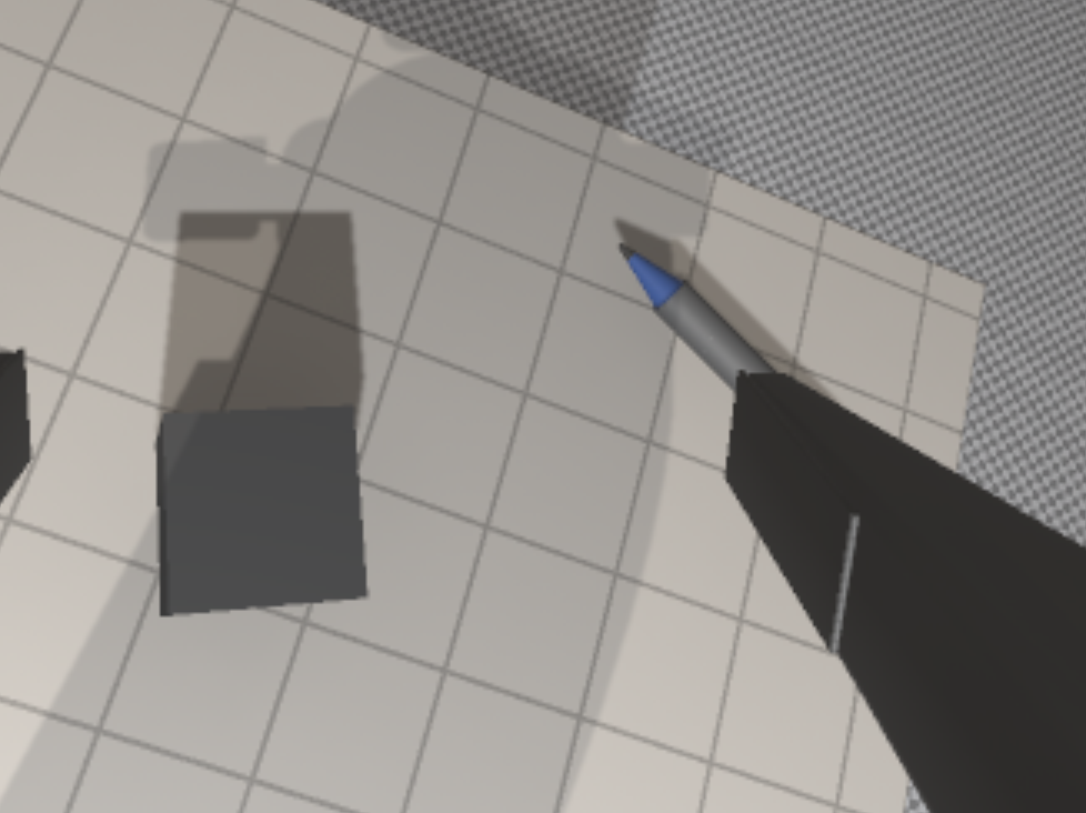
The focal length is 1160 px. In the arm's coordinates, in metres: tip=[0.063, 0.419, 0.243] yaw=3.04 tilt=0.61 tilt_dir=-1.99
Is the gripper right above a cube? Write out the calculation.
Cube: at (258, 508)
Spot straight below the gripper: (238, 524)
Error right in the image ≈ 0.005 m
Error up in the image ≈ 0.003 m
Image right, in the arm's axes = (cos(yaw), sin(yaw)) = (cos(3.04), sin(3.04)) = (-0.995, 0.101)
Image up, in the arm's axes = (-sin(yaw), cos(yaw)) = (-0.101, -0.995)
Move = error right * image right + error up * image up = 0.005 * (-0.995, 0.101) + 0.003 * (-0.101, -0.995) = (-0.005, -0.002) m
Target = tip + move = (0.063, 0.419) + (-0.005, -0.002) = (0.058, 0.417) m
Distance to move = sqrt((-0.005)^2 + (-0.002)^2) = 0.005 m
Lined up (within 0.02 m)? 0.005 < 0.02, so yes
